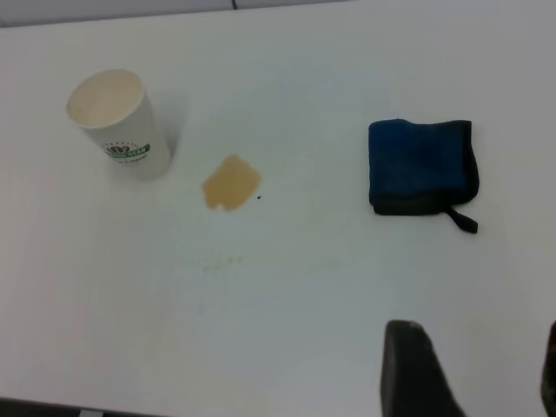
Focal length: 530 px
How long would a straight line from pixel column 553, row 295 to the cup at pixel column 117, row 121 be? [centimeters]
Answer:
43.8
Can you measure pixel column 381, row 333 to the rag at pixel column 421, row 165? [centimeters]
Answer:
18.6
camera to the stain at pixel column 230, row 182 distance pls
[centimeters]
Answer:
60.9
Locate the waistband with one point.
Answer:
Not in the image.
